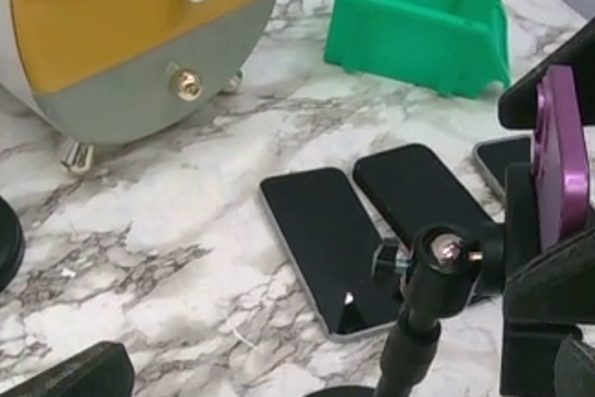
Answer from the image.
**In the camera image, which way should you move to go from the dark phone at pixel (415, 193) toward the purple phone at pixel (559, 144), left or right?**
Right.

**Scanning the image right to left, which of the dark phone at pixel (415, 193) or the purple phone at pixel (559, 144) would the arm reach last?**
The dark phone.

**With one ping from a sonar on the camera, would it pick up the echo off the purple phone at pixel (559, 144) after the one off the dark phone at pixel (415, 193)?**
No.

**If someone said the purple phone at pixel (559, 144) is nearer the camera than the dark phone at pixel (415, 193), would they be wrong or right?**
Right.

